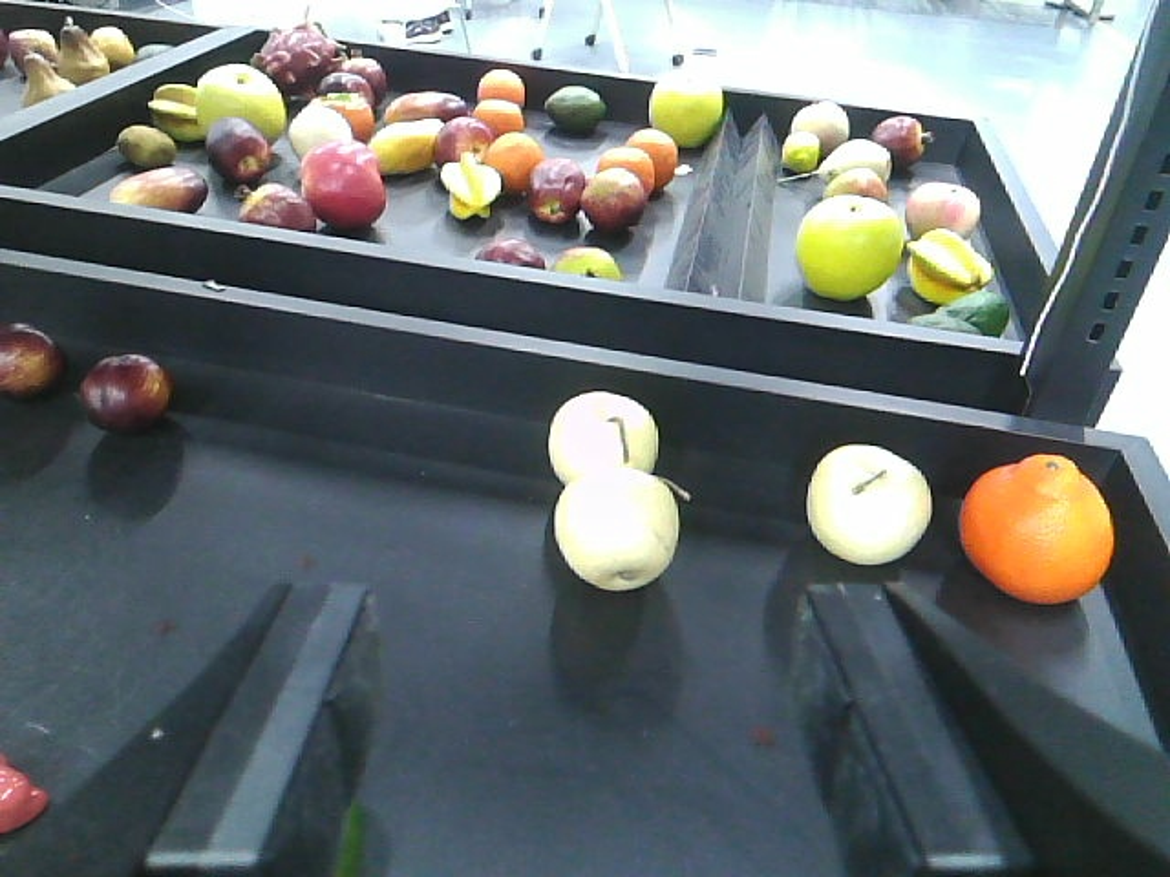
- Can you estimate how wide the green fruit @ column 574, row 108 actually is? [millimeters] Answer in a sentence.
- A gripper closing on the green fruit @ column 574, row 108 needs an opening of about 78 millimeters.
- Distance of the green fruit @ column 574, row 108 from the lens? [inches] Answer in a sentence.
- Relative to the camera, the green fruit @ column 574, row 108 sits at a depth of 53.1 inches.
